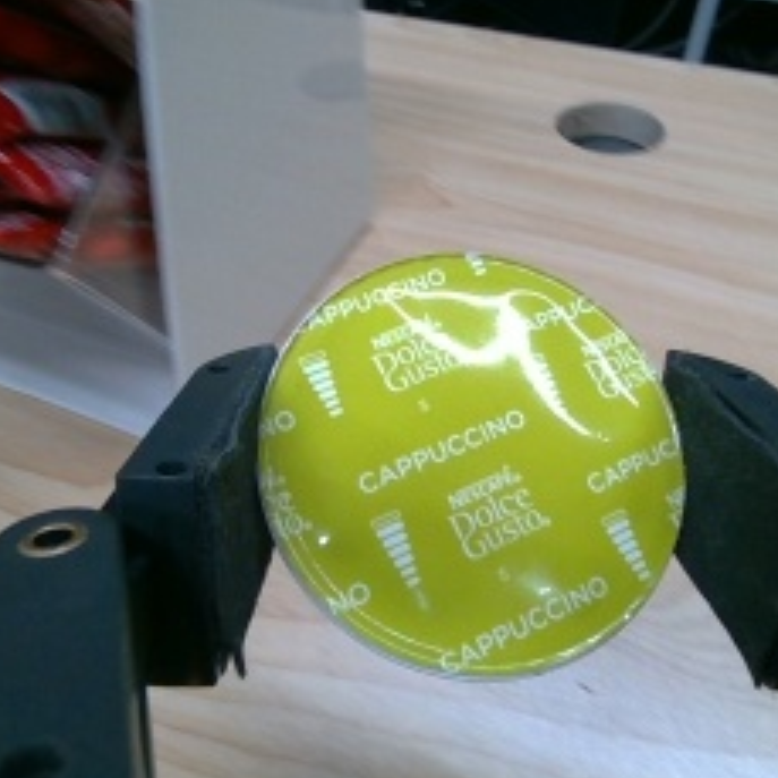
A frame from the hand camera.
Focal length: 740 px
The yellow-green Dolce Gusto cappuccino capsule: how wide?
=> The yellow-green Dolce Gusto cappuccino capsule: about 46 millimeters.
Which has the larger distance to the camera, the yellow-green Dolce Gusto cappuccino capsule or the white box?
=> It would be the white box.
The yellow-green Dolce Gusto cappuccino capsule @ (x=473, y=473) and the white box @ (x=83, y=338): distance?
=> Estimated: 205 millimeters.
